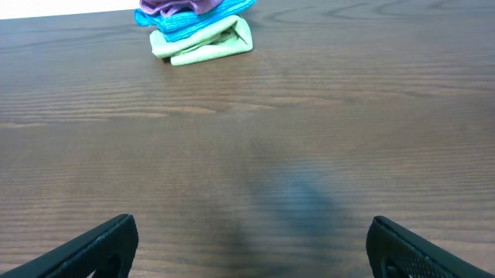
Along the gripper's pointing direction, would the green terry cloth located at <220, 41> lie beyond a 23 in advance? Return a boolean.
false

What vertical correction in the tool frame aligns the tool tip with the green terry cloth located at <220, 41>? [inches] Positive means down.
-1.5

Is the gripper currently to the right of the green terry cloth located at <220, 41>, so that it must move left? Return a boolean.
true

